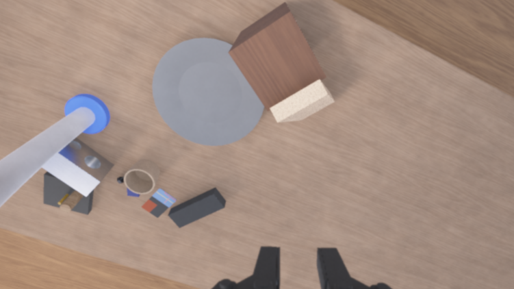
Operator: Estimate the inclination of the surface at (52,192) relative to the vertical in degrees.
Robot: 90 degrees
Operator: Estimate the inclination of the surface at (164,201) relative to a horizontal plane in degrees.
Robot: 0 degrees
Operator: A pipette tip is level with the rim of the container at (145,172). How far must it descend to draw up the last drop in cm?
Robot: 4.7 cm
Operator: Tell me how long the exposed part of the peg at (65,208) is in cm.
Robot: 5.5 cm
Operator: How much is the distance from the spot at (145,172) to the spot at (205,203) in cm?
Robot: 16.6 cm
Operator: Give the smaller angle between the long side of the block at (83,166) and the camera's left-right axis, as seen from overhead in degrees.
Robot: 45 degrees
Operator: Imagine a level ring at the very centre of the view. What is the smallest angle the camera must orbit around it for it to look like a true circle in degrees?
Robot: 28 degrees
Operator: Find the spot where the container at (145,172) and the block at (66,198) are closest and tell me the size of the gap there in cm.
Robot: 11.1 cm
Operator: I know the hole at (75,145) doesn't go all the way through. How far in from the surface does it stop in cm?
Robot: 0.5 cm
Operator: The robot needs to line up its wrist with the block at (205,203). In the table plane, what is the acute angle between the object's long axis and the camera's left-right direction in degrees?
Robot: 30 degrees
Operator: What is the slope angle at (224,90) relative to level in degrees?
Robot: 0 degrees
